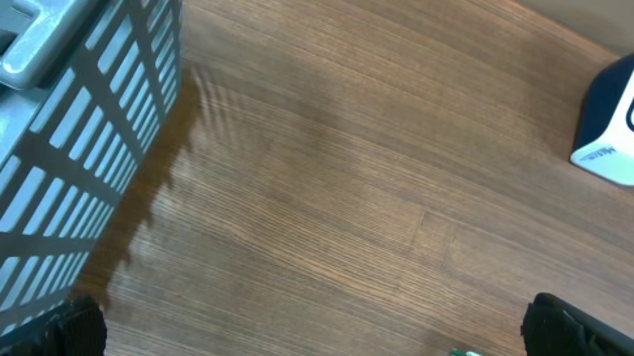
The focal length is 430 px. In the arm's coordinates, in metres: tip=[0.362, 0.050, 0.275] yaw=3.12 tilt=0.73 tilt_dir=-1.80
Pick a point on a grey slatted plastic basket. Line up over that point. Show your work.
Grey slatted plastic basket: pixel (38, 51)
Where the gripper would land: (253, 287)
Error right in the picture ≈ -0.074 m
Error up in the picture ≈ 0.068 m
Picture right, in the arm's axes = (cos(yaw), sin(yaw)) = (cos(3.12), sin(3.12)) = (-1.000, 0.022)
Picture up, in the arm's axes = (-sin(yaw), cos(yaw)) = (-0.022, -1.000)
Move = error right × picture right + error up × picture up = -0.074 × (-1.000, 0.022) + 0.068 × (-0.022, -1.000) = (0.073, -0.070) m
Goal = tip + move = (0.362, 0.050) + (0.073, -0.070) = (0.435, -0.020) m
Distance to move = √(0.073² + (-0.070)²) = 0.101 m
Lined up before moving (within 0.02 m)? 0.101 ≥ 0.02, so no
